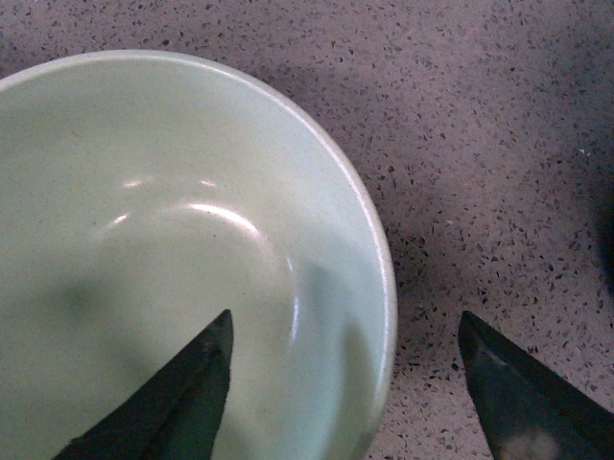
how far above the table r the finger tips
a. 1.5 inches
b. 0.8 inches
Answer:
a
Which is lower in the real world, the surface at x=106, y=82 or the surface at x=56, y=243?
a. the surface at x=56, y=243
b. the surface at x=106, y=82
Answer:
a
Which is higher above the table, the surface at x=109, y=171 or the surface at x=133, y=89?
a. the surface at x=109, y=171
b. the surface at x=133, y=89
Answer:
b
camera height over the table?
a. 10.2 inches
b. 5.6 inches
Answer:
b
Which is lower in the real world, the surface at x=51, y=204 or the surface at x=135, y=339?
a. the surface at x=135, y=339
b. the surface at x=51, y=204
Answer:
a
